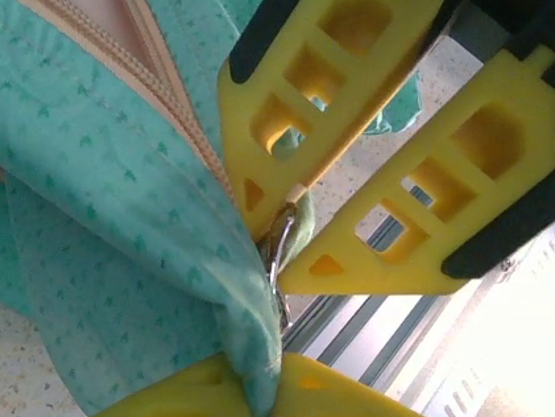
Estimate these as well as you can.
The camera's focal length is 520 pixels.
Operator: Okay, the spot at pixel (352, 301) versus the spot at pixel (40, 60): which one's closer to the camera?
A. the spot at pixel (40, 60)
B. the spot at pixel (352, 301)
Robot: A
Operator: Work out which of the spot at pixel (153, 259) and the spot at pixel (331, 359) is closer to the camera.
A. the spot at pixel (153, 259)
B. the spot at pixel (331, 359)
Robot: A
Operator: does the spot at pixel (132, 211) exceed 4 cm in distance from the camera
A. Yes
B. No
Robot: A
